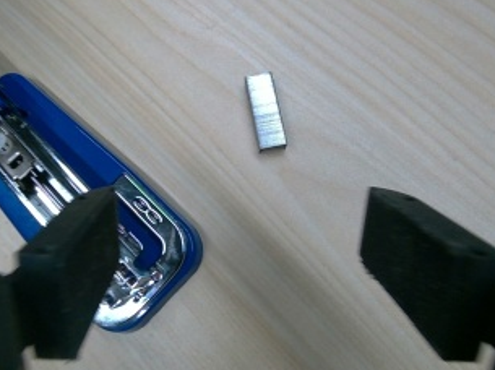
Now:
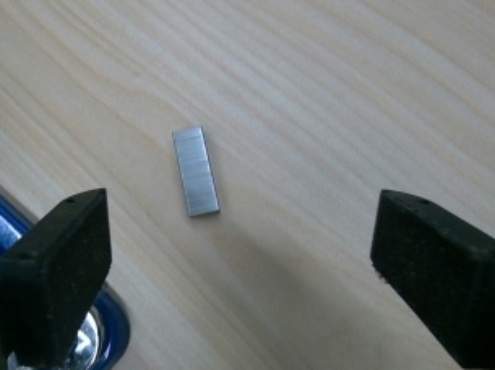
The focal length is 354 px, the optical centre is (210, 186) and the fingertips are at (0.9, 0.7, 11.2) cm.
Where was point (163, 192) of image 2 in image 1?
[234, 129]
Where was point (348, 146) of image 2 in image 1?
[402, 94]
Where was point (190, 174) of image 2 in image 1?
[260, 114]
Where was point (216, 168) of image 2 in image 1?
[283, 110]
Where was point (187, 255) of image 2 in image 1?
[255, 185]
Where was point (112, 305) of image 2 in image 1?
[191, 227]
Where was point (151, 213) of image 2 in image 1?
[223, 148]
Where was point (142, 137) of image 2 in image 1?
[214, 82]
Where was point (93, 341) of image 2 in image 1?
[179, 251]
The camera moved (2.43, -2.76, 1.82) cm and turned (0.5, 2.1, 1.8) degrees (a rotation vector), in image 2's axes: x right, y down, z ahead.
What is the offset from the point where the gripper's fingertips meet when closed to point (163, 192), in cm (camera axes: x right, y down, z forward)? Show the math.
Same point in image 1: (234, 129)
Lens distortion: small
Without the rotation = (234, 129) rotated by (-0.5, -2.1, -1.8) degrees = (219, 132)
Shift in y = 132 - 192 = -60 px
Pixels from centre = 132 - 186 = -54 px
Depth = (focal length * move down - pixels from centre * move ahead) / shift = (354 * (-2.76) - (-54) * 1.82) / (-60) = (-977.04 - (-98.28)) / (-60) = -878.76 / (-60) = 14.6 cm
Right of the camera = (x - centre x) * depth / focal length = (163 - 210) * 14.6 / 354 = -1.9 cm
Down from the camera = (y - centre y) * depth / focal length = (192 - 186) * 14.6 / 354 = 0.2 cm
From the fingertips = (right, down, depth) - fingertips = (-1.9, 0.2, 14.6) - (0.9, 0.7, 11.2) = (-2.8, -0.5, 3.4) cm
Between the fingers? no
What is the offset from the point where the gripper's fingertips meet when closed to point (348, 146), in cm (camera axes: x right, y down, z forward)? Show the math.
Same point in image 1: (402, 94)
Lens distortion: small
Without the rotation = (402, 94) rotated by (-0.5, -2.1, -1.8) degrees = (382, 93)
Shift in y = 93 - 146 = -53 px
Pixels from centre = 93 - 186 = -93 px
Depth = (focal length * move down - pixels from centre * move ahead) / shift = (354 * (-2.76) - (-93) * 1.82) / (-53) = (-977.04 - (-169.26)) / (-53) = -807.78 / (-53) = 15.2 cm
Right of the camera = (x - centre x) * depth / focal length = (348 - 210) * 15.2 / 354 = 5.9 cm
Down from the camera = (y - centre y) * depth / focal length = (146 - 186) * 15.2 / 354 = -1.7 cm
From the fingertips = (right, down, depth) - fingertips = (5.9, -1.7, 15.2) - (0.9, 0.7, 11.2) = (5.0, -2.4, 4.0) cm
Between the fingers? no
